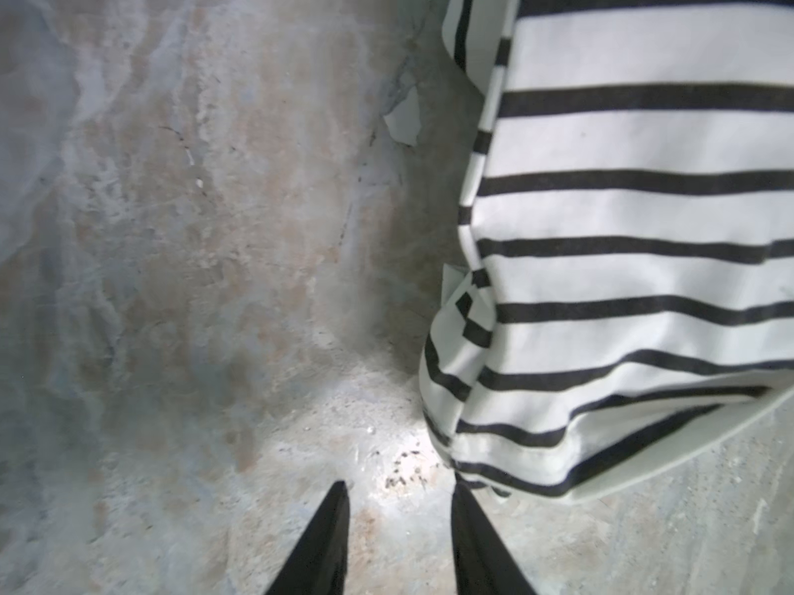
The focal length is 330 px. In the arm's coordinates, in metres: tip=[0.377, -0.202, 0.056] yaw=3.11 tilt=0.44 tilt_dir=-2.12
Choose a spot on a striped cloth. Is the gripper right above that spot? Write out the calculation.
Striped cloth: pixel (671, 199)
Going straight down, the gripper lands at: (368, 422)
Error right in the picture ≈ 0.069 m
Error up in the picture ≈ 0.076 m
Picture right, in the arm's axes = (cos(yaw), sin(yaw)) = (cos(3.11), sin(3.11)) = (-1.000, 0.032)
Picture up, in the arm's axes = (-sin(yaw), cos(yaw)) = (-0.032, -1.000)
Move = error right * picture right + error up * picture up = 0.069 * (-1.000, 0.032) + 0.076 * (-0.032, -1.000) = (-0.071, -0.074) m
Goal = tip + move = (0.377, -0.202) + (-0.071, -0.074) = (0.306, -0.276) m
Length of the move = sqrt((-0.071)^2 + (-0.074)^2) = 0.103 m
Lined up (within 0.02 m)? 0.103 >= 0.02, so no
